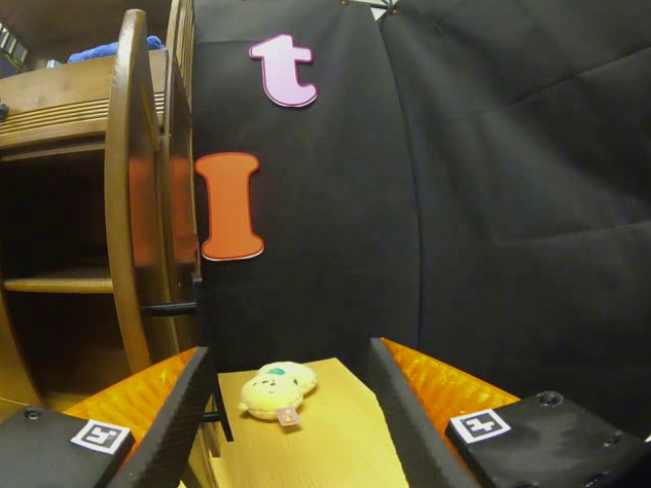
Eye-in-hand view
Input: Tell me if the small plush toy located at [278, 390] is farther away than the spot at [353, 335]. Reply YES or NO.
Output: NO
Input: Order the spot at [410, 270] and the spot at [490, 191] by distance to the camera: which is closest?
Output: spot at [490, 191]
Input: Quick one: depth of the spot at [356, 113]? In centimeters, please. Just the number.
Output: 98.3
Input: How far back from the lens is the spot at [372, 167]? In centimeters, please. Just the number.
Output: 98.8
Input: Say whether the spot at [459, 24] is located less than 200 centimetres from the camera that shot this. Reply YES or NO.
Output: YES
